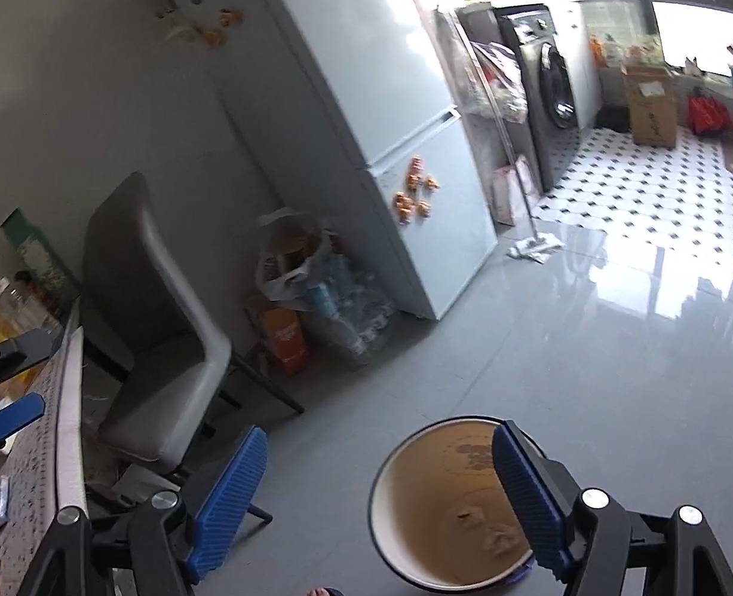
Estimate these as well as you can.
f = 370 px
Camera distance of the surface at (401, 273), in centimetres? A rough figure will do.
Around 112 centimetres.
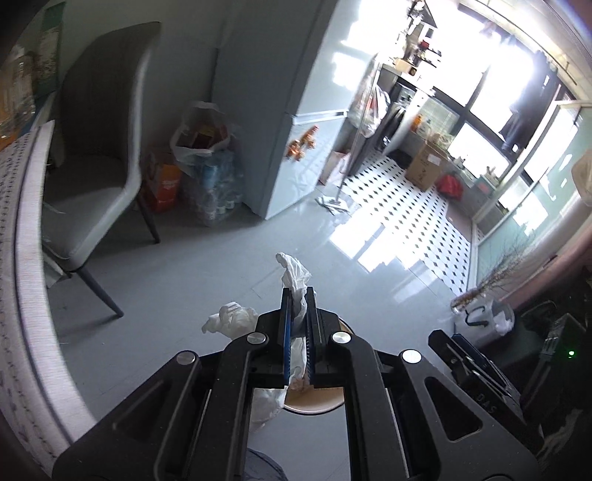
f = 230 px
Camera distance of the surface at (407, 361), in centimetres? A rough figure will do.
Around 6 centimetres.
